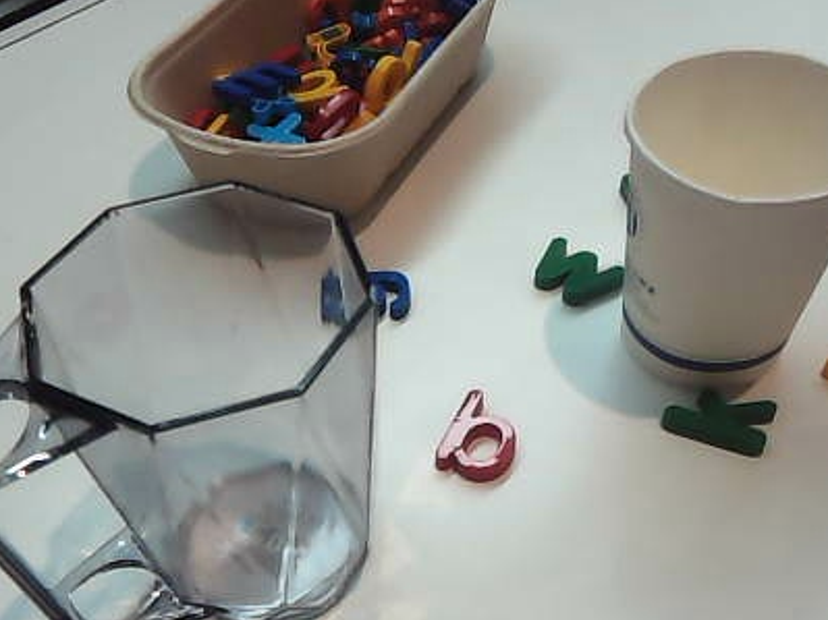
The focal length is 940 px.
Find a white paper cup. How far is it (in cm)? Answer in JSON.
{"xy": [760, 146], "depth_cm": 29.9}
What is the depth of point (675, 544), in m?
0.278
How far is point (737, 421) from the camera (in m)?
0.300
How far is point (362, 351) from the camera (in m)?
0.212
